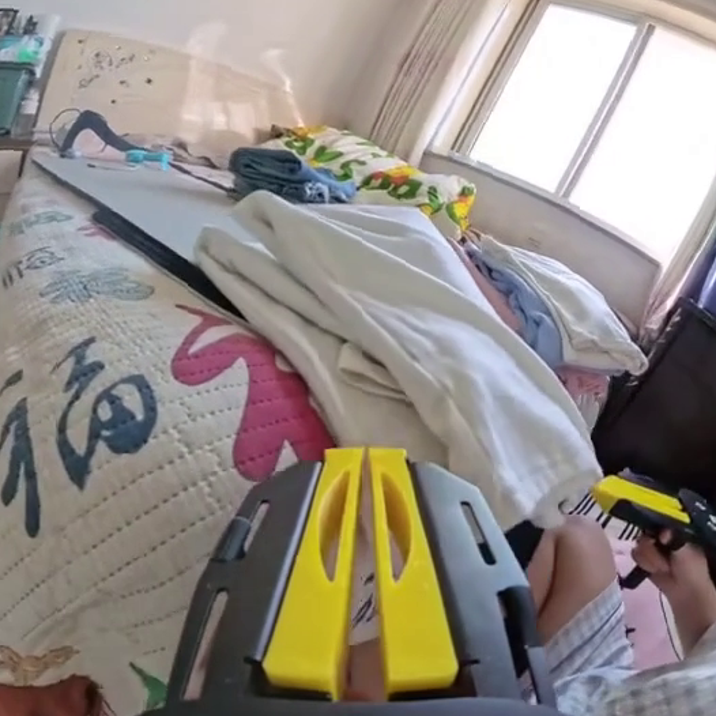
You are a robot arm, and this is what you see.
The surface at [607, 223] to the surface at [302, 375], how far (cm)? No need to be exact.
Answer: roughly 241 cm
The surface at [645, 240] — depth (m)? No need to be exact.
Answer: roughly 1.95 m
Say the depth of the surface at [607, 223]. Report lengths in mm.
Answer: roughly 1957 mm
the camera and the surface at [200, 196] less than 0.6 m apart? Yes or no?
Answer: no
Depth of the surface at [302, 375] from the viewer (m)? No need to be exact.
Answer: roughly 0.27 m
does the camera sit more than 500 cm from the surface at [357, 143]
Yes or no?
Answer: no
